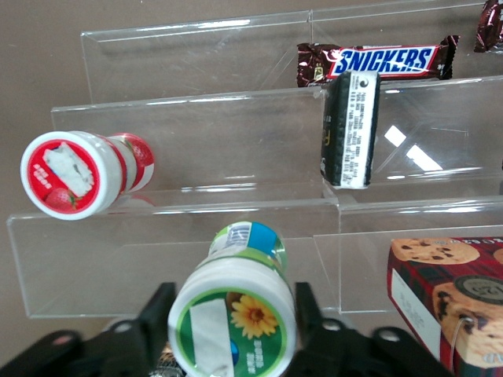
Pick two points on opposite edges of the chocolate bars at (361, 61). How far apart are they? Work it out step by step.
Actual size ≈ 13.9 cm
Endpoints: (297, 65), (452, 57)
Apparent size = √((452 − 297)² + (65 − 57)²) = 155 px
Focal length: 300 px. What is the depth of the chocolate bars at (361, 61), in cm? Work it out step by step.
Depth = focal length × actual size ÷ apparent size = 300 × 13.9 ÷ 155 = 26.9 cm
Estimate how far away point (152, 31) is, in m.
0.33
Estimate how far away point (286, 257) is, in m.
0.20
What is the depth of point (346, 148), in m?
0.20
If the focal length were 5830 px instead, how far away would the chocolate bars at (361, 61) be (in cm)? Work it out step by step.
Depth = focal length × actual size ÷ apparent size = 5830 × 13.9 ÷ 155 = 522.8 cm
